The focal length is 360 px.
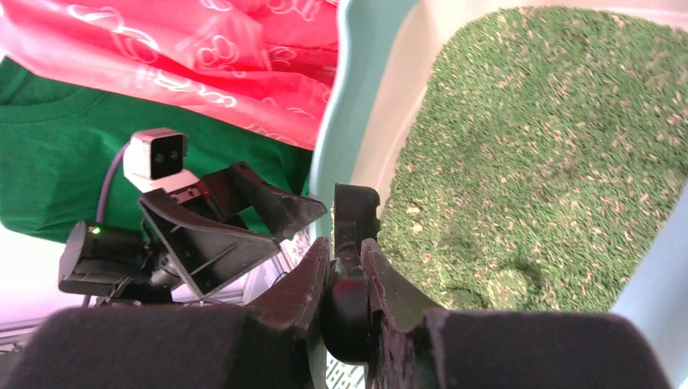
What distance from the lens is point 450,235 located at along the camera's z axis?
0.387m

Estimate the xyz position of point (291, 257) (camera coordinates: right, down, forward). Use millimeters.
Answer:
(-108, 131, 736)

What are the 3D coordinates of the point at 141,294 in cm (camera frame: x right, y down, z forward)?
(-20.9, 10.4, 36.6)

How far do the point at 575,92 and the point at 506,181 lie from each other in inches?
3.68

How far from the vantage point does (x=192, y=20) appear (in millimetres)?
318

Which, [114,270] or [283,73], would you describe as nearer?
[114,270]

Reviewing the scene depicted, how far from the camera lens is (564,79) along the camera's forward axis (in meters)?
0.294

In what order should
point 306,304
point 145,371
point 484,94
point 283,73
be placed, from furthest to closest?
point 283,73 > point 484,94 > point 306,304 > point 145,371

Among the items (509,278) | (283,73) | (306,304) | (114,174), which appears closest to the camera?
(306,304)

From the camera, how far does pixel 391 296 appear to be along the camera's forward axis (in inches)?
3.46

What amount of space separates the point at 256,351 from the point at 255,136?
50.2 centimetres

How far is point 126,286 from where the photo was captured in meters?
0.346

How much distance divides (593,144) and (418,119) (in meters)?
0.179

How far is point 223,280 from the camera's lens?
28.9cm

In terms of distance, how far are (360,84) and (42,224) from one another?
385mm

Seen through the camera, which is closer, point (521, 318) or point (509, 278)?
point (521, 318)

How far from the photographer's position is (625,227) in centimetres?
25.8

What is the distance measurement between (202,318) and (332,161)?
13.24 inches

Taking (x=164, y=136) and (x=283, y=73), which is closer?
(x=164, y=136)

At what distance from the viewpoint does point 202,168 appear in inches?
19.35

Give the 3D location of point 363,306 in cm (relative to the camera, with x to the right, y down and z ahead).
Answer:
(0.5, 3.0, 9.6)

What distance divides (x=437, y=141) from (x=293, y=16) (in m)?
0.210

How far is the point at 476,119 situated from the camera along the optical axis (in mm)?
372
